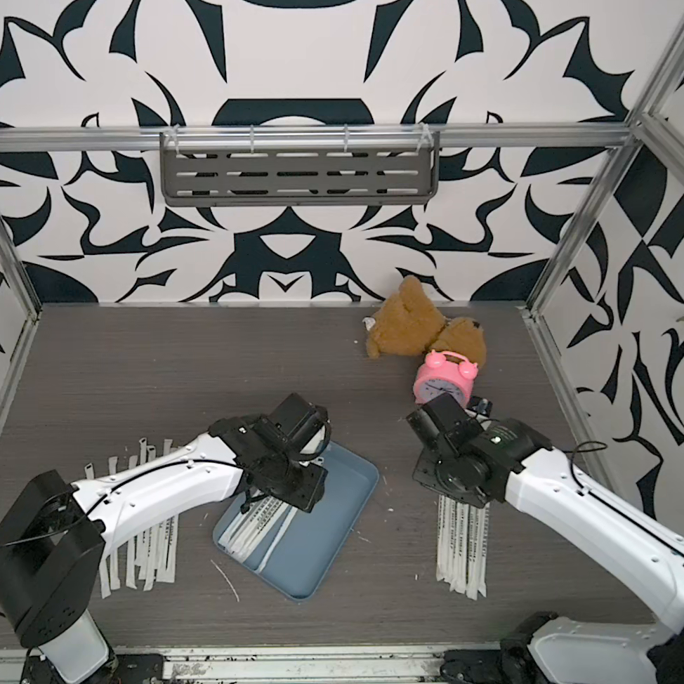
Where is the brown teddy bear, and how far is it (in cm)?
(409, 324), 107.6 cm
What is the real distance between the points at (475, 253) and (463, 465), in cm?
72.2
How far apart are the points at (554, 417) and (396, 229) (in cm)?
49.6
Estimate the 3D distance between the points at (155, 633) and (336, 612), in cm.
27.8
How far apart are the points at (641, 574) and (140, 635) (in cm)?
66.1
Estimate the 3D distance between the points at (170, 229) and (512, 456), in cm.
81.9
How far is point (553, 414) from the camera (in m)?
1.069
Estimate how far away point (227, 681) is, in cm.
76.8
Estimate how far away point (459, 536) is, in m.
0.888
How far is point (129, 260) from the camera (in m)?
1.173
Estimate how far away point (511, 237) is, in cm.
114.6
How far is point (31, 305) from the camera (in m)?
1.237
